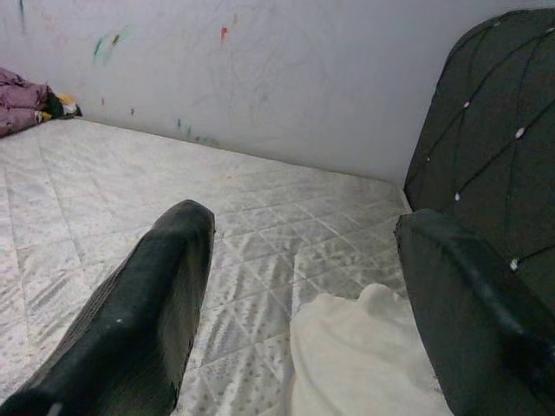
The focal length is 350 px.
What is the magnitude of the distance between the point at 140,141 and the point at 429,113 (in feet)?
3.215

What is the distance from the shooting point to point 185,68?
1.247m

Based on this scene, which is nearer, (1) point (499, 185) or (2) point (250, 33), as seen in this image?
(1) point (499, 185)

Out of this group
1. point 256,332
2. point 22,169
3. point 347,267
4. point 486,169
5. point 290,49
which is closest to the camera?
point 256,332

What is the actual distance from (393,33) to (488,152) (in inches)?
21.88

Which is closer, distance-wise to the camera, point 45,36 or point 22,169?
point 22,169

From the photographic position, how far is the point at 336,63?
3.745ft

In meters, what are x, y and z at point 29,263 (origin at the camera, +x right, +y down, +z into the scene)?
(-0.469, 0.110, 0.669)

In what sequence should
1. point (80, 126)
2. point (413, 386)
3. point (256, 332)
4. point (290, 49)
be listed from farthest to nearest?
point (80, 126)
point (290, 49)
point (256, 332)
point (413, 386)

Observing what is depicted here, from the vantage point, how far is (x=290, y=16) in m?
1.112

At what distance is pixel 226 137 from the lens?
132.2 cm

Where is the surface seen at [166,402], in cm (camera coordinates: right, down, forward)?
(-2.2, 3.9, 7.0)

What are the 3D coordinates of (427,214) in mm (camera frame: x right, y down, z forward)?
(40, 3, 95)

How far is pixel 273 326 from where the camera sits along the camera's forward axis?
24.68 inches

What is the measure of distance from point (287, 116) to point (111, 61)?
0.675 meters

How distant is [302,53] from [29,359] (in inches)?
41.43

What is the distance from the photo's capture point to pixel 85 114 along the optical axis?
4.584 ft

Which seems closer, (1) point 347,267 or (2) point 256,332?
(2) point 256,332

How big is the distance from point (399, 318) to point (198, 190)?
2.299 feet

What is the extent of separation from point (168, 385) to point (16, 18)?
5.527ft

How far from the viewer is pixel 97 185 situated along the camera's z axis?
0.958 metres

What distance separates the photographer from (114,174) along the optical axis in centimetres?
102.2

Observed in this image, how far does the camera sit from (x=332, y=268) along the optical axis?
2.609ft
